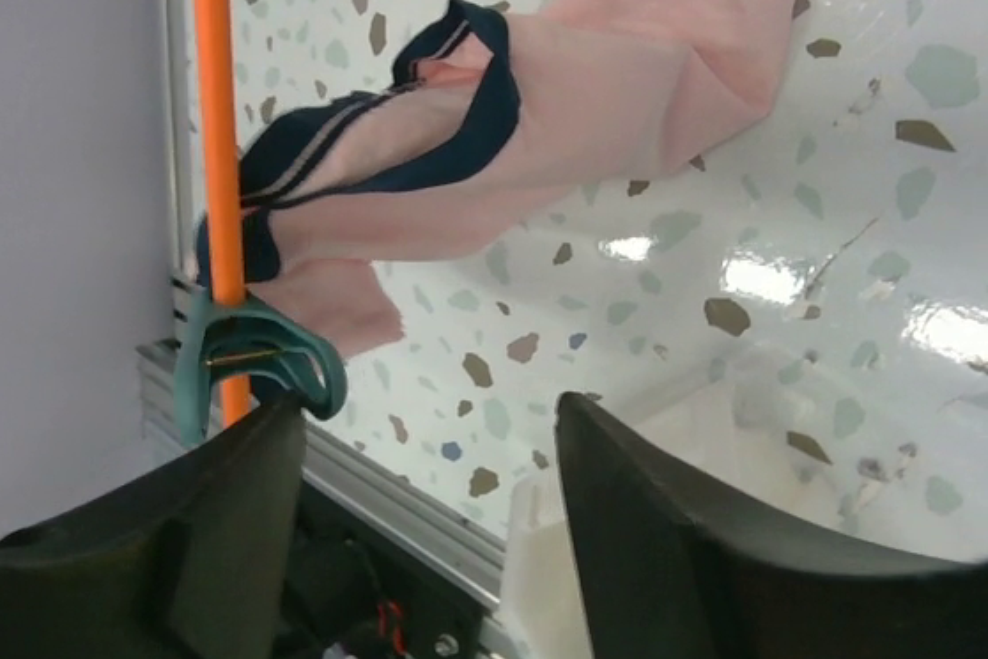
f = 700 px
(1) If a scanner read this picture from top to bottom, which of the orange bar seen at (218, 119) or the teal clip seen at (254, 341) would get scanned last?
(1) the orange bar
(2) the teal clip
Solution: (2) the teal clip
(2) If the picture loses rows of pixels from its bottom, does the teal clip seen at (254, 341) outlast the orange bar seen at (218, 119)?
(1) no
(2) yes
Solution: (1) no
